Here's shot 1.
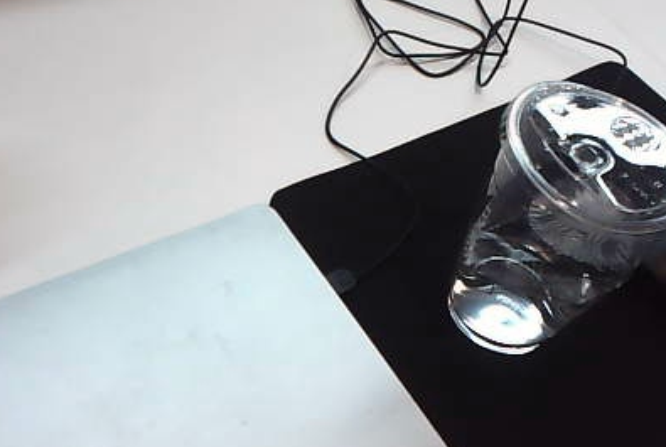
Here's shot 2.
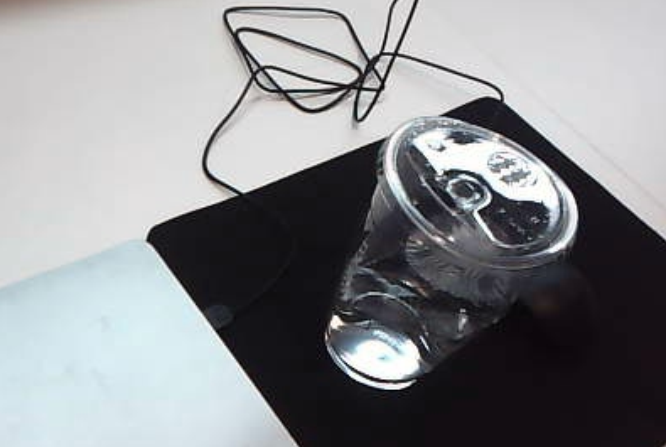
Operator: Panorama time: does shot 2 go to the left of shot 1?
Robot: No
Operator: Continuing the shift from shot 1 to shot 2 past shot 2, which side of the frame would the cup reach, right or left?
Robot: Left
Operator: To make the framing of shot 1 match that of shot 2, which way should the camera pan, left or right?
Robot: Right
